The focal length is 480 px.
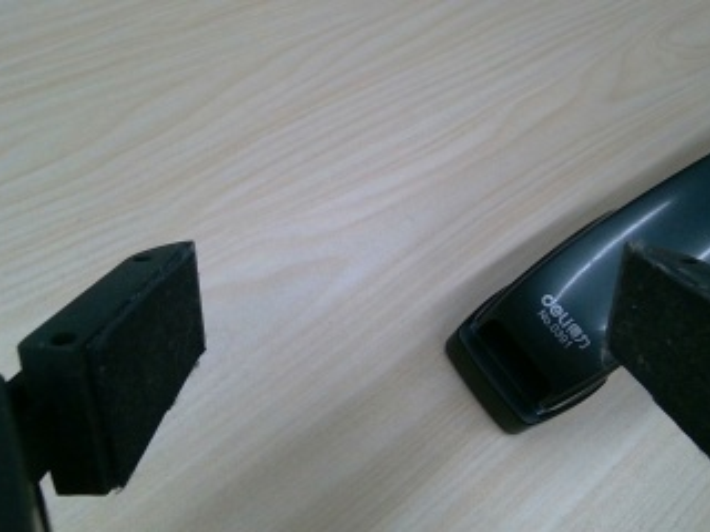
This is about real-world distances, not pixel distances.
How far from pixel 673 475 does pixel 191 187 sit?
0.237 meters

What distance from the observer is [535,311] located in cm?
16.9

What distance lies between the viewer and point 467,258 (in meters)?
0.221

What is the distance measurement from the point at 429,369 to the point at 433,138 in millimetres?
127

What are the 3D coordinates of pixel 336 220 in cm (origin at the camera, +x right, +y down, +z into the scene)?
(-0.9, -2.1, 22.6)

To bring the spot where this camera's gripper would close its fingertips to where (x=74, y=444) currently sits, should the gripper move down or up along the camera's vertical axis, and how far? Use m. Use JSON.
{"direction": "down", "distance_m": 0.017}

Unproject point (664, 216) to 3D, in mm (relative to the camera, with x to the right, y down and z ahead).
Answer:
(129, -21, 195)

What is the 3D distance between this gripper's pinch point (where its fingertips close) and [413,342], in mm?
91

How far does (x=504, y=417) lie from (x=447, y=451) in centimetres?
2.6

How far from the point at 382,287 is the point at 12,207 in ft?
0.541

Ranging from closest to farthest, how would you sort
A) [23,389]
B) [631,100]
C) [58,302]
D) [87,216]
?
[23,389], [58,302], [87,216], [631,100]

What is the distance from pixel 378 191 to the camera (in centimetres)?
23.6

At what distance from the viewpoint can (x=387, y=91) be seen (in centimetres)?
27.1

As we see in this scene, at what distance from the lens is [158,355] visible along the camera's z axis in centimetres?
8.2

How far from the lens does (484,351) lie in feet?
0.611

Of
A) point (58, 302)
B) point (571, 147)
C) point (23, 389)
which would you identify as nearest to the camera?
point (23, 389)

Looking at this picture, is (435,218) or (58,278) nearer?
(58,278)

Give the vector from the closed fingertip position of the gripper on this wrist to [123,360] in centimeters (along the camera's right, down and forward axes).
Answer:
(-4.8, 0.6, -4.1)

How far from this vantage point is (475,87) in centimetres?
28.0

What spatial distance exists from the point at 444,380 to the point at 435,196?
0.303ft

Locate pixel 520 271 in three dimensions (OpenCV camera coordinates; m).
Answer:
(0.077, 0.003, 0.221)

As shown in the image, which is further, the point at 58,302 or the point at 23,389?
the point at 58,302

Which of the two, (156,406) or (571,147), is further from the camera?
(571,147)

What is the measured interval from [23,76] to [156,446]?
205mm

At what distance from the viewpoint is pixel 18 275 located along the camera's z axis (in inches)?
7.82

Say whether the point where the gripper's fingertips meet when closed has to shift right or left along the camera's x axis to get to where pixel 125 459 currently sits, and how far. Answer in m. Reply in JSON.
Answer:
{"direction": "left", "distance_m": 0.048}

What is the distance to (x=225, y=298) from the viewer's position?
7.95 inches
